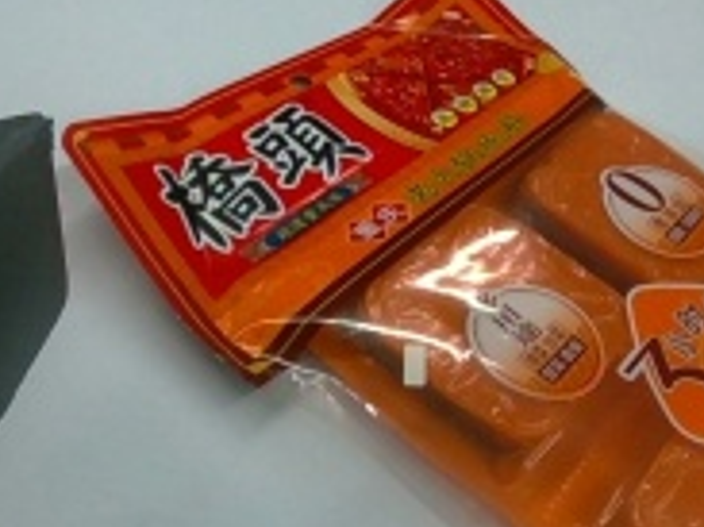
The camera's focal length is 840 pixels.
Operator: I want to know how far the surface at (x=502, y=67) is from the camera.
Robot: Its depth is about 29.8 centimeters.
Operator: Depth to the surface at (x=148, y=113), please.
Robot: Depth: 24.6 centimeters.
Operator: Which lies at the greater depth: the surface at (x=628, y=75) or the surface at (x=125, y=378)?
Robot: The surface at (x=628, y=75), by depth.
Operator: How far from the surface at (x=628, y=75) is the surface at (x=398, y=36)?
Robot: Around 9.4 centimeters, point to point.
